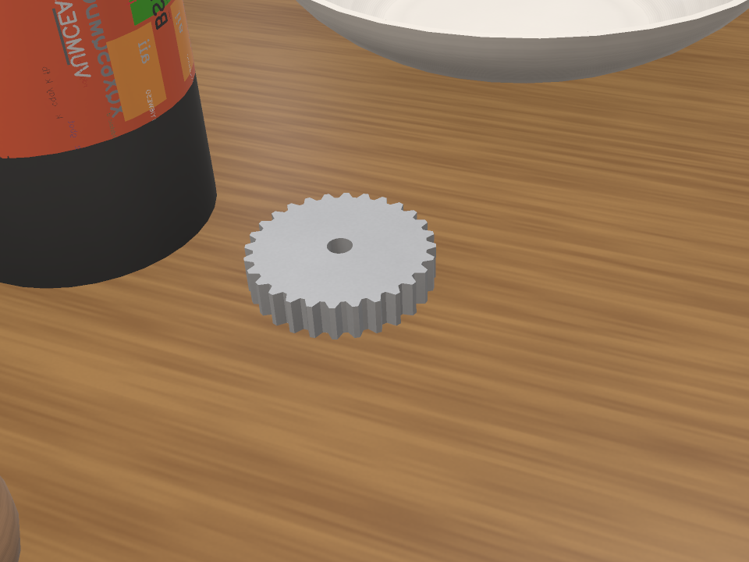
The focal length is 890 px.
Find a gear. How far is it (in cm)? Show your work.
Location: (338, 271)
Edge pixels: (246, 271), (435, 261)
Apparent span = √((435 - 246)² + (271 - 261)²) = 189 px
True span ≈ 4.7 cm
Distance = focal length × true span / apparent span = 890 × 4.7 / 189 = 22.1 cm
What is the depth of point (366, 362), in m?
0.211
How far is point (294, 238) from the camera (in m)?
0.234
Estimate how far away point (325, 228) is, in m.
0.237
